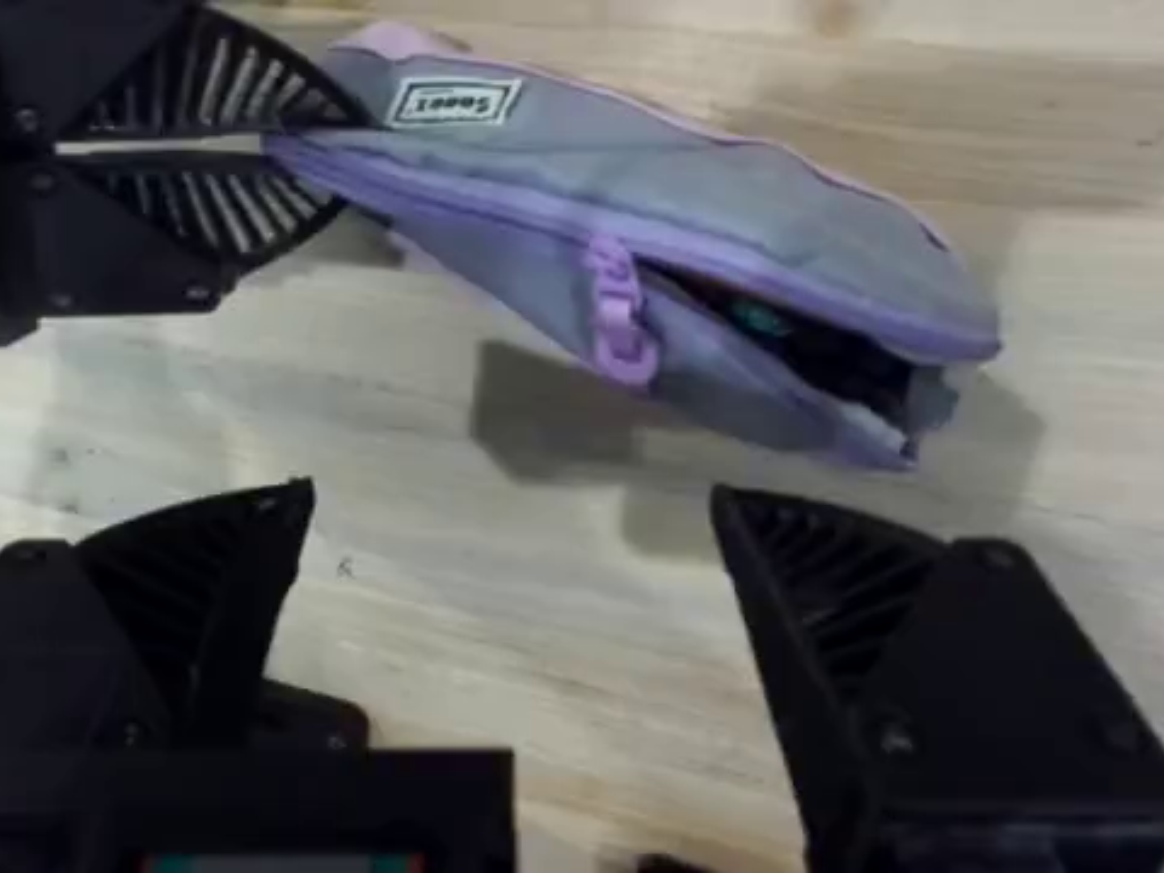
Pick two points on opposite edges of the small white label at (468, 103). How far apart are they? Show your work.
True size ≈ 3.6 cm
Edges: (394, 103), (512, 103)
Size in the image = 512 − 394 = 118 px
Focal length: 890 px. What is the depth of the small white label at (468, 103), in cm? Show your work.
Depth = focal length × true size ÷ size in the image = 890 × 3.6 ÷ 118 = 27.2 cm
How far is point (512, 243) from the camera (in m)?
0.23
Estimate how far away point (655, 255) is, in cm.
21.3
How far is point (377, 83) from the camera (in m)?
0.27
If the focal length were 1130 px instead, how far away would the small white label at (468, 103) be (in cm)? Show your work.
Depth = focal length × true size ÷ size in the image = 1130 × 3.6 ÷ 118 = 34.5 cm
